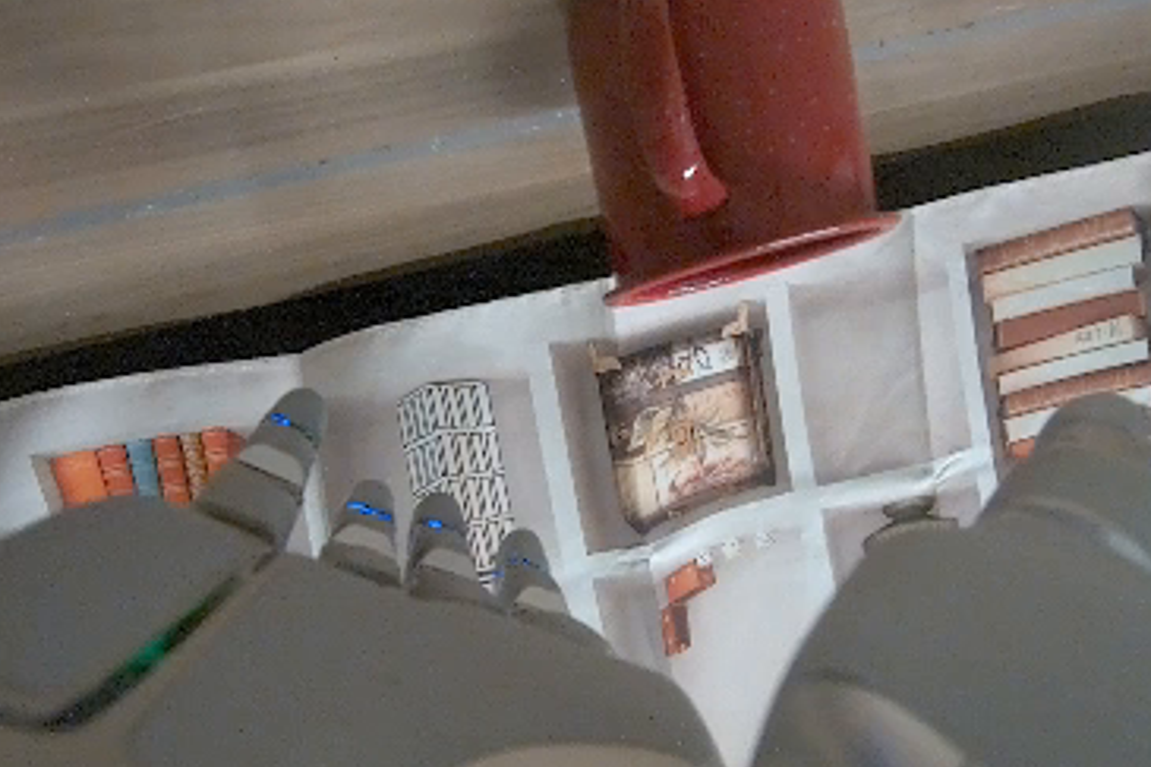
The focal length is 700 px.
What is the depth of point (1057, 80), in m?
0.453
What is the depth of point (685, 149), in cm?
15.9
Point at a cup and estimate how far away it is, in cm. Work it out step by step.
Location: (720, 108)
Opposite edges: (581, 109), (850, 55)
Size in the image = √((850 − 581)² + (109 − 55)²) = 274 px
Actual size ≈ 7.4 cm
Distance = focal length × actual size ÷ size in the image = 700 × 7.4 ÷ 274 = 18.9 cm
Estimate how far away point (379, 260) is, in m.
0.466
